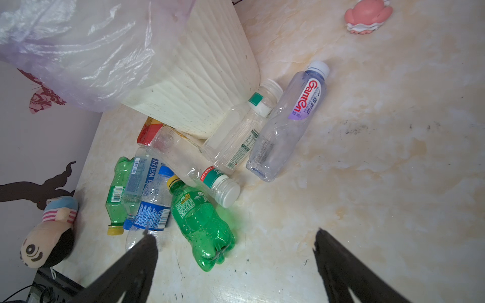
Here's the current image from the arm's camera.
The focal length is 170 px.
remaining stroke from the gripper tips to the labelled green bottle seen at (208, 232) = 10.2 centimeters
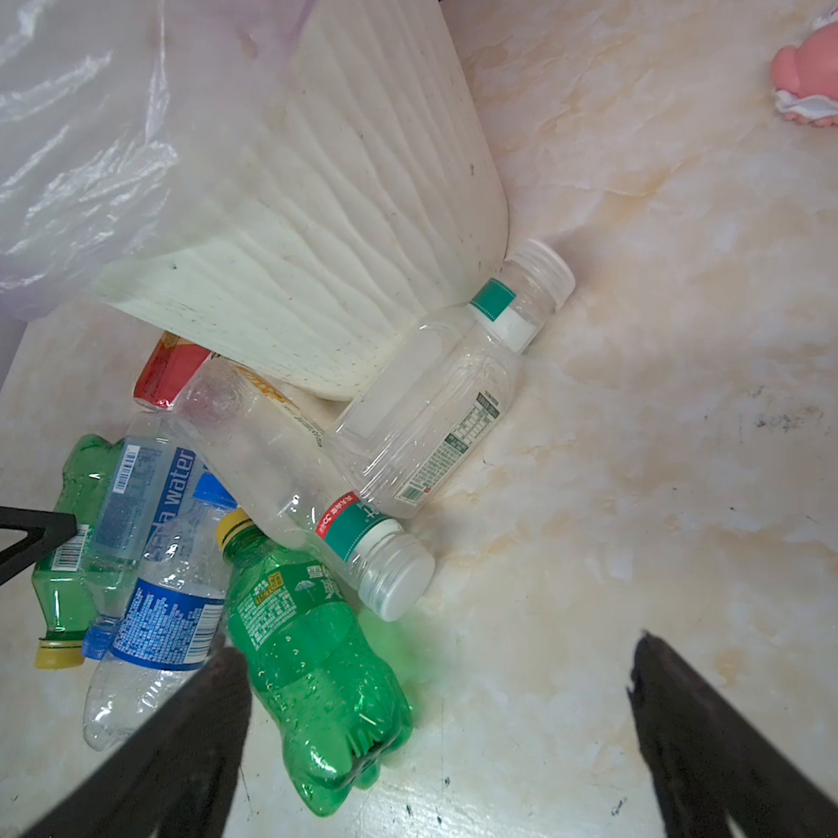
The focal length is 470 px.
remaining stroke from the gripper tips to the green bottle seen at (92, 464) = 25.2 centimeters
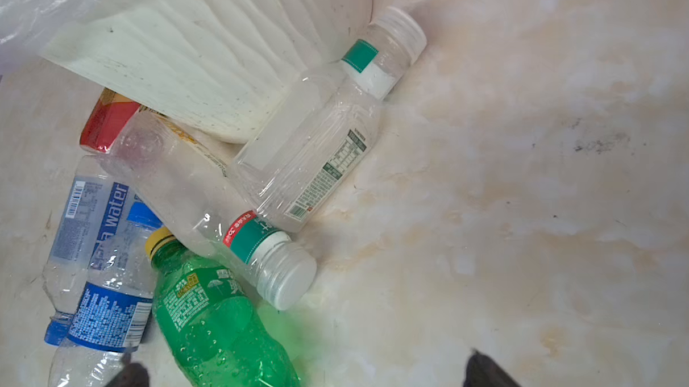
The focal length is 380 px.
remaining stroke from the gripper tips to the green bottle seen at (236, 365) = 9.7 centimeters
